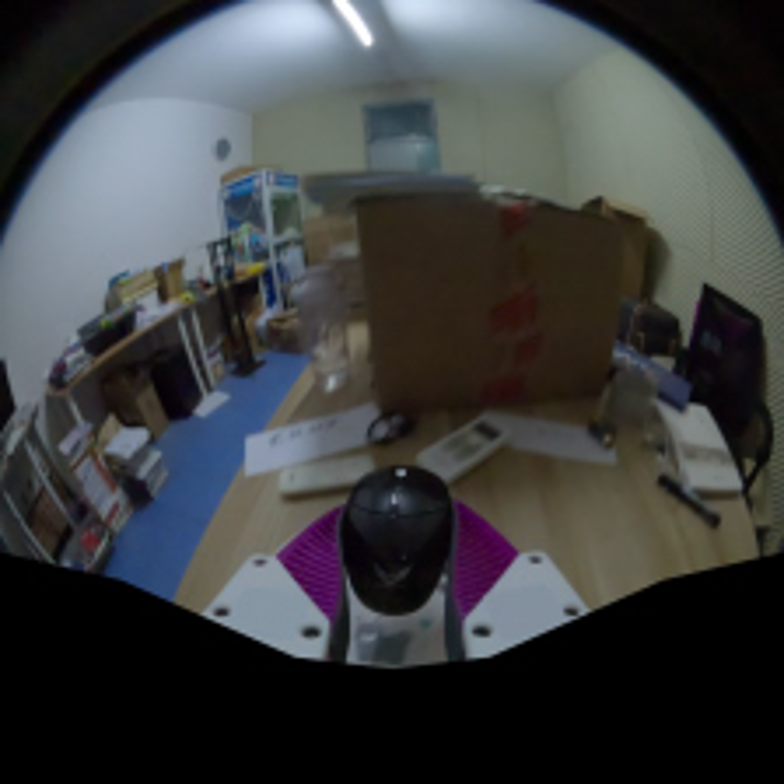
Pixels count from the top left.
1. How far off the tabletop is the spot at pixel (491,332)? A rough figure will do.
13 cm
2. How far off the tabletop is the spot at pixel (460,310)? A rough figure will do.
16 cm
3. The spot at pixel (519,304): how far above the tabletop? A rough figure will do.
17 cm
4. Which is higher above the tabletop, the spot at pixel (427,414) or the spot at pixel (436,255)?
the spot at pixel (436,255)
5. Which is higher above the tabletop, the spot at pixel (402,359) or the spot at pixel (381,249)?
the spot at pixel (381,249)
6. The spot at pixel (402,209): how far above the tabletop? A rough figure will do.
30 cm
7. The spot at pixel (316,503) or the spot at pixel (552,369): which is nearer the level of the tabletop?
the spot at pixel (316,503)
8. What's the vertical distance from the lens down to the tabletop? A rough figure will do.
28 cm
